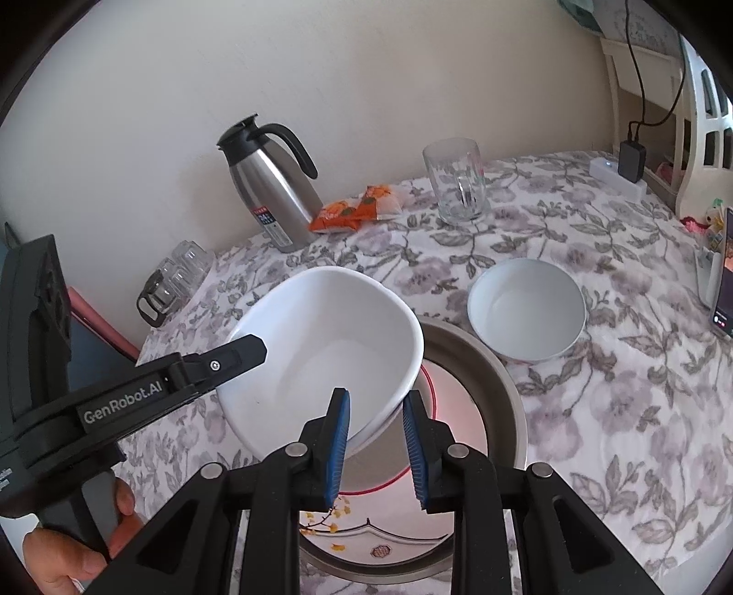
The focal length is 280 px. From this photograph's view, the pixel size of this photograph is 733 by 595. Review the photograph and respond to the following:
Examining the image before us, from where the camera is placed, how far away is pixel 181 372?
0.293ft

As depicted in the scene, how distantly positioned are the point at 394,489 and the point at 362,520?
1.54 inches

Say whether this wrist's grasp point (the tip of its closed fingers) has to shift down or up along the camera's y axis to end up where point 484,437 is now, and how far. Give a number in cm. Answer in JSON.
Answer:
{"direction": "down", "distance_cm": 4.5}

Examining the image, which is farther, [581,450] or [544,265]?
[544,265]

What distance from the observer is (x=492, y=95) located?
38.1 cm

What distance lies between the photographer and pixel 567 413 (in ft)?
0.665

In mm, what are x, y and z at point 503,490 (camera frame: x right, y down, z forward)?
(36, 46, 61)

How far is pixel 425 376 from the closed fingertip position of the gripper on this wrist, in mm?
89

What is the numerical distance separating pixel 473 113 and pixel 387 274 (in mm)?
396

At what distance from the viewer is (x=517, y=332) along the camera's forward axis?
0.818 feet

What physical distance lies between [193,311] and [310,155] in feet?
1.489

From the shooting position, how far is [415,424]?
91mm

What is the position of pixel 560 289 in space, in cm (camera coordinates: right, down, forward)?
(18.5, -3.2, 23.0)

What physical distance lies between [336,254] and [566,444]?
0.412 m

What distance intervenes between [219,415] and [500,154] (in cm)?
71.9

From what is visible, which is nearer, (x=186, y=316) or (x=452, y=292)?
(x=452, y=292)

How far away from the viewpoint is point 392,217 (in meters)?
0.451

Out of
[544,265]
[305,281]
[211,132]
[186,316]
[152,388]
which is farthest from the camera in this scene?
[186,316]

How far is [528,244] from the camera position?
12.35 inches

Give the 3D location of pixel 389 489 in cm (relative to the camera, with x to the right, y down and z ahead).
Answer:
(1.4, 13.5, 20.0)

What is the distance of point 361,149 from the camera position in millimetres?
509

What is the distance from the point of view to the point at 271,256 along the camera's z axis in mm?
558

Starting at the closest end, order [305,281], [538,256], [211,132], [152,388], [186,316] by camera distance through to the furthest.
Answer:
1. [152,388]
2. [305,281]
3. [538,256]
4. [211,132]
5. [186,316]

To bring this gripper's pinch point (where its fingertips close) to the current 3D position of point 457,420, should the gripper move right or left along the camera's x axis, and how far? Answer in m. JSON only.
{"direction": "right", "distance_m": 0.064}

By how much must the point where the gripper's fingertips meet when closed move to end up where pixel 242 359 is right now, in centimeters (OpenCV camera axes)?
(-7.2, -1.6, 1.3)

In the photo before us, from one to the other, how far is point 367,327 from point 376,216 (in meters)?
0.342

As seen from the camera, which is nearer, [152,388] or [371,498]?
[152,388]
